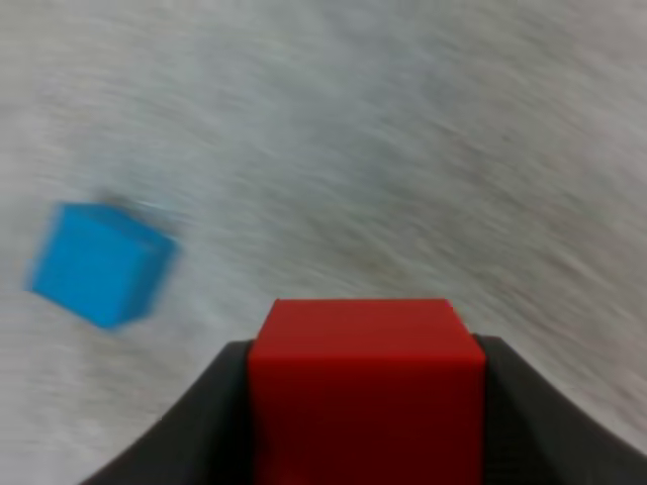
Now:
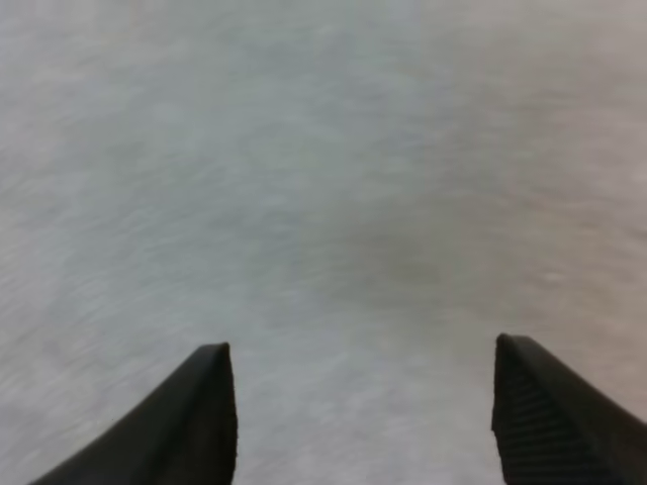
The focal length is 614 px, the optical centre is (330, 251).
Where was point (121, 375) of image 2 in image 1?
[431, 77]
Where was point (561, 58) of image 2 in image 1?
out of view
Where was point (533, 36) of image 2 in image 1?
out of view
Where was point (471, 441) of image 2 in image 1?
out of view
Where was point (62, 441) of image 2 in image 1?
[348, 138]
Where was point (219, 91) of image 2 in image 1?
out of view
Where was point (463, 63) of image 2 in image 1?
out of view
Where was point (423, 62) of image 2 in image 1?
out of view
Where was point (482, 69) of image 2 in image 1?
out of view
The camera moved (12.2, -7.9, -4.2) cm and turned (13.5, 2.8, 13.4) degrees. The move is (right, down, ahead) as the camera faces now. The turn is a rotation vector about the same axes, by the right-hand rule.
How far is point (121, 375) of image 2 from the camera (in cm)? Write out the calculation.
In image 1: (431, 77)
Lens distortion: small
Without the rotation = (431, 77) rotated by (-13.5, -2.8, -13.4) degrees = (373, 211)
Disparity in x = 373 - 121 = 252 px
Pixels from centre = 373 - 330 = 43 px
Depth = (focal length * move right - pixels from centre * move ahead) / disparity = (614 * 12.2 - 43 * (-4.2)) / 252 = (7490.8 - (-180.6)) / 252 = 7671.4 / 252 = 30.4 cm
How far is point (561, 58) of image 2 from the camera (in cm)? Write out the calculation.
In image 1: out of view, so can't triangulate
Depth by eye: about 33.9 cm
